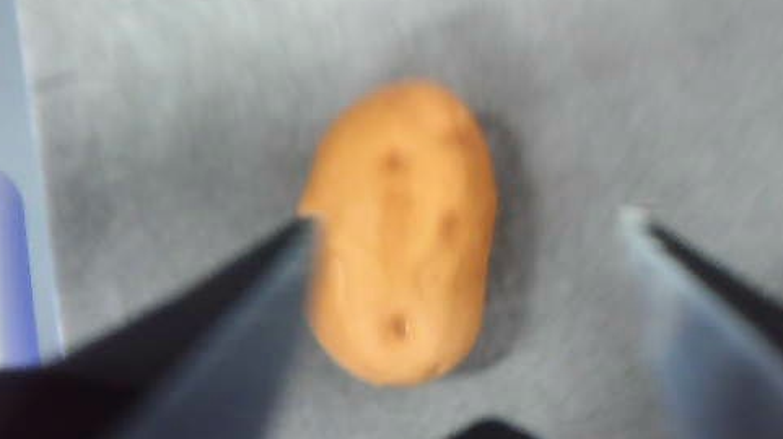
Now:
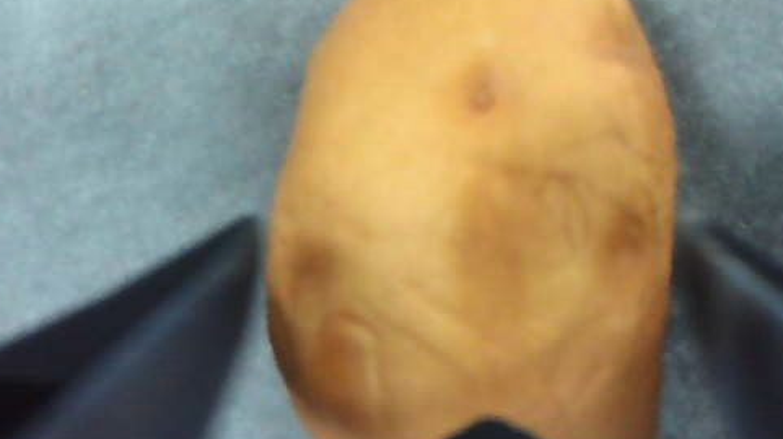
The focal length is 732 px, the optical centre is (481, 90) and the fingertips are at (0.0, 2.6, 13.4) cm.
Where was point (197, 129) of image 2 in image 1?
[249, 186]
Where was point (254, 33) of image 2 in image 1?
[284, 133]
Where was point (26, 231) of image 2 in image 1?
[145, 245]
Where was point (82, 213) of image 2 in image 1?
[179, 233]
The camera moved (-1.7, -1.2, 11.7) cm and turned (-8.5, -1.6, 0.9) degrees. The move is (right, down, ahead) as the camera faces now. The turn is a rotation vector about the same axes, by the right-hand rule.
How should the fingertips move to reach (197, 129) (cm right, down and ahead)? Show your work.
Match in image 1: (249, 186)
Lens distortion: small
Without the rotation = (249, 186) rotated by (8.5, 1.6, -0.9) degrees = (274, 80)
Disparity in x = 274 - 197 = 77 px
Pixels from centre = 274 - 481 = -207 px
Depth = (focal length × move right - pixels from centre × move ahead) / disparity = (732 × (-1.7) - (-207) × 11.7) / 77 = (-1244.4 - (-2421.9)) / 77 = 1177.5 / 77 = 15.3 cm
Right of the camera = (x - centre x) × depth / focal length = (197 - 481) × 15.3 / 732 = -5.9 cm
Down from the camera = (y - centre y) × depth / focal length = (129 - 90) × 15.3 / 732 = 0.8 cm
From the fingertips = (right, down, depth) - fingertips = (-5.9, 0.8, 15.3) - (0.0, 2.6, 13.4) = (-5.9, -1.8, 1.9) cm
Between the fingers? no
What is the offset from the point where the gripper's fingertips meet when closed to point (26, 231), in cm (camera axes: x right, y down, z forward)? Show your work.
Match in image 1: (145, 245)
Lens distortion: small
Without the rotation = (145, 245) rotated by (8.5, 1.6, -0.9) degrees = (177, 138)
Disparity in x = 177 - 26 = 151 px
Pixels from centre = 177 - 481 = -304 px
Depth = (focal length × move right - pixels from centre × move ahead) / disparity = (732 × (-1.7) - (-304) × 11.7) / 151 = (-1244.4 - (-3556.8)) / 151 = 2312.4 / 151 = 15.3 cm
Right of the camera = (x - centre x) × depth / focal length = (26 - 481) × 15.3 / 732 = -9.5 cm
Down from the camera = (y - centre y) × depth / focal length = (231 - 90) × 15.3 / 732 = 2.9 cm
From the fingertips = (right, down, depth) - fingertips = (-9.5, 2.9, 15.3) - (0.0, 2.6, 13.4) = (-9.5, 0.3, 1.9) cm
Between the fingers? no
